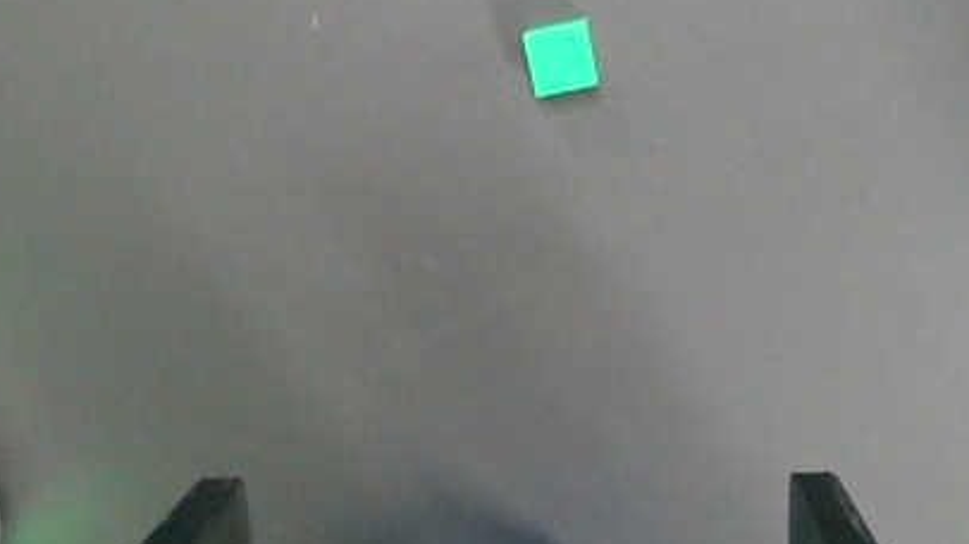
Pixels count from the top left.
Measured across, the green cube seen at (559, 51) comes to 3.8 centimeters.
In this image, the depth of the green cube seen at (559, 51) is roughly 52.8 centimeters.
